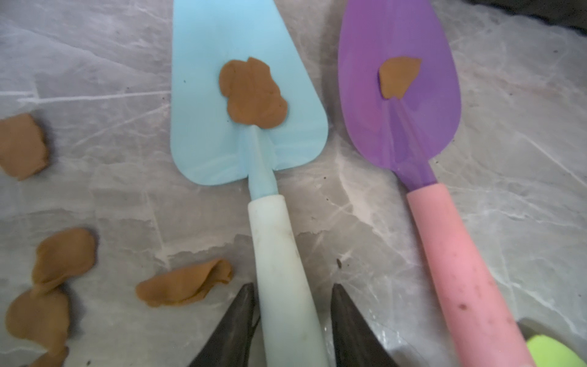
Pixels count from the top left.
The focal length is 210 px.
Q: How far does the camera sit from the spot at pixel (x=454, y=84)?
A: 11.2 centimetres
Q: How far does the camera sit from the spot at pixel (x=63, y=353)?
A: 8.9 centimetres
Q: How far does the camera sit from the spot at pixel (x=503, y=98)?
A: 12.2 centimetres
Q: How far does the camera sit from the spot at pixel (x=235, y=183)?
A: 10.4 centimetres
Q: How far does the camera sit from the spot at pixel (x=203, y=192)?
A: 10.1 centimetres
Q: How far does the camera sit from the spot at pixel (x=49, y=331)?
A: 8.9 centimetres
